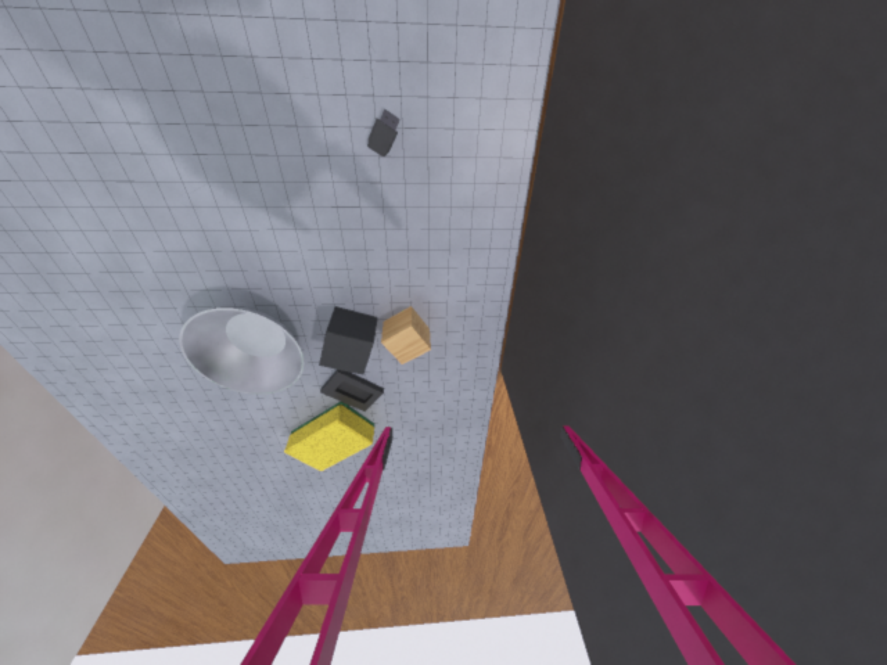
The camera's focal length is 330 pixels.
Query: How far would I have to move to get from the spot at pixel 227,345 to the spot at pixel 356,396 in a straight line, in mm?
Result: 168
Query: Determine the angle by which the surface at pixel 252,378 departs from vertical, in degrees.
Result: 37
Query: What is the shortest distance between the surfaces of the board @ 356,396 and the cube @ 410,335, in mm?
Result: 81
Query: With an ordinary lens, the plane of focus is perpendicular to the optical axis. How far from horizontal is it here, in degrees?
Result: 37
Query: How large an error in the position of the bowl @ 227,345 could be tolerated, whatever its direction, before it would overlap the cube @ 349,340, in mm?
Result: 17
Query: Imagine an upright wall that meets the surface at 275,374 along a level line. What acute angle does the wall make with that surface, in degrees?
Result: 39
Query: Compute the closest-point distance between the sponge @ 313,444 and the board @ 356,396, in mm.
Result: 7
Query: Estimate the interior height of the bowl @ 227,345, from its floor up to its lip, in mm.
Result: 34
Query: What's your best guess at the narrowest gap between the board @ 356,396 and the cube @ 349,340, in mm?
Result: 42
